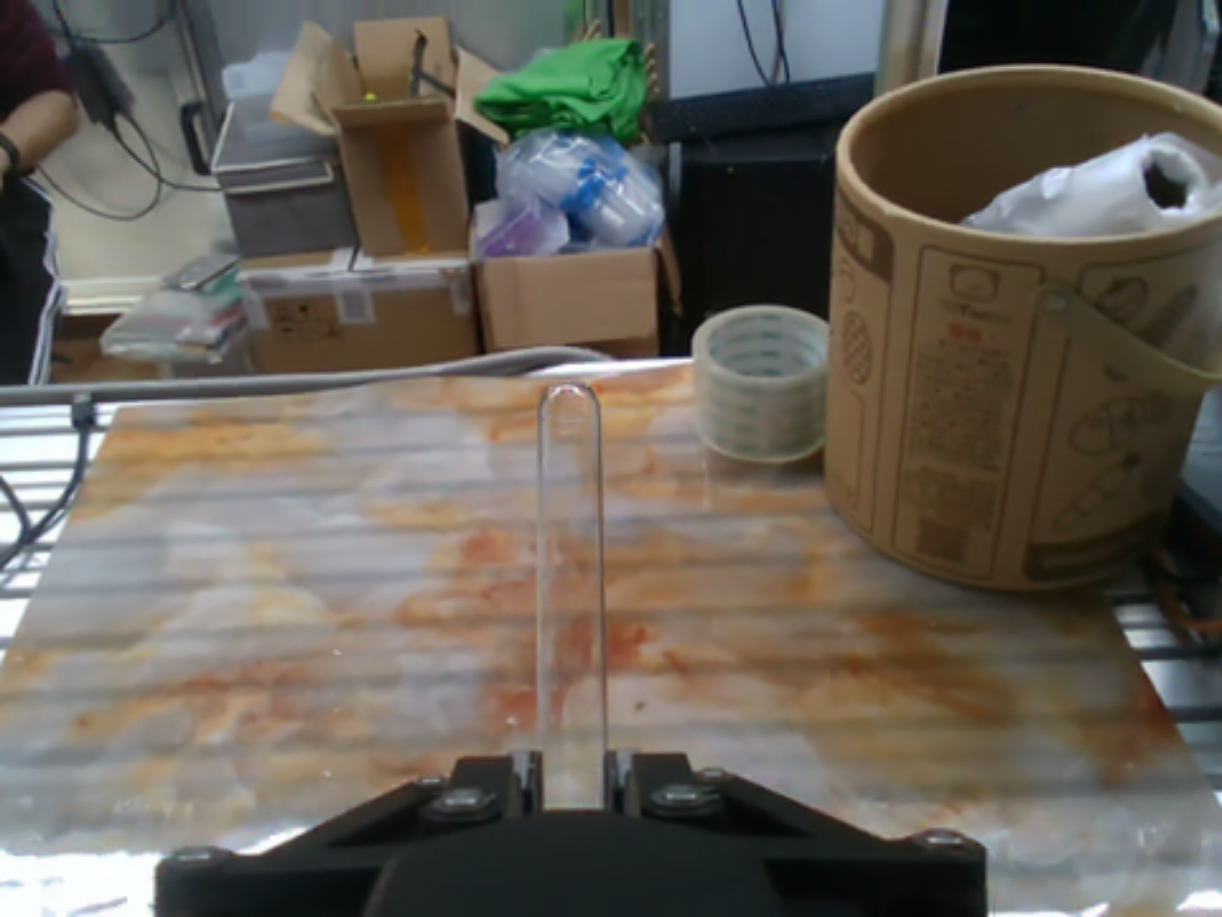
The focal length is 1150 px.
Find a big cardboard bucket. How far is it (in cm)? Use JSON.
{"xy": [1034, 352], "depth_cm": 53.5}
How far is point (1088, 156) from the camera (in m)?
0.639
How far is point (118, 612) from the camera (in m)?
0.665
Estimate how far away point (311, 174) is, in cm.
208.2
